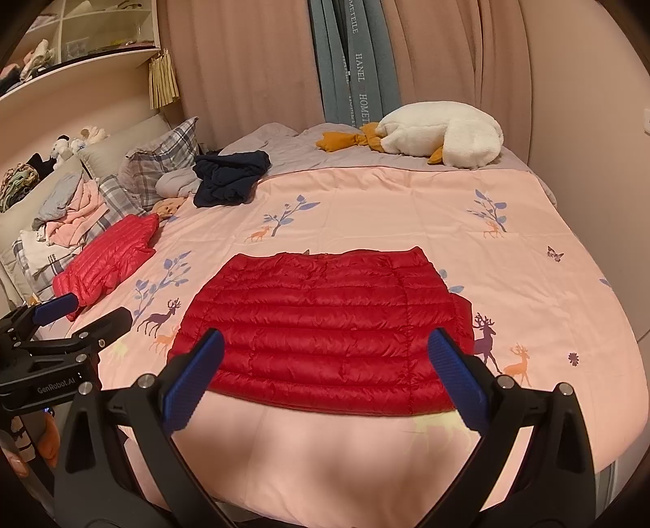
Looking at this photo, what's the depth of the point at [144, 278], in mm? 582 mm
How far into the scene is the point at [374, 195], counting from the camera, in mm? 735 mm
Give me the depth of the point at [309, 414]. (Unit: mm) 277 mm
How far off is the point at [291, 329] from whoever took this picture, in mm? 305 mm
